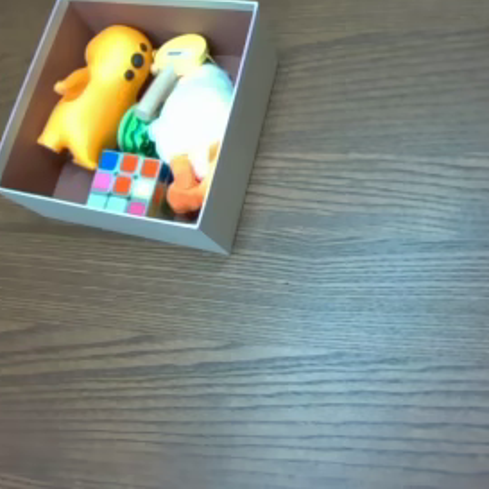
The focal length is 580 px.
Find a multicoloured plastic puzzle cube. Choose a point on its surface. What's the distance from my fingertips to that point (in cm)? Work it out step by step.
Where the fingertips would meet: at (224, 377), depth ≈ 9.5 cm
Multicoloured plastic puzzle cube: at (129, 181), depth ≈ 47.7 cm
Ahead = object depth − fingertip depth = 47.7 − 9.5 = 38.2 cm
Right of the fingertips ≈ -7.8 cm
Down from the fingertips ≈ -2.0 cm
Straight-line distance = √(ahead² + right² + down²) = √(38.2² + (-7.8)² + (-2.0)²) = 39.0 cm
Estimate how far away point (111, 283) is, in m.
0.51
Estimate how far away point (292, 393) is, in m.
0.44
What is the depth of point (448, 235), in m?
0.45
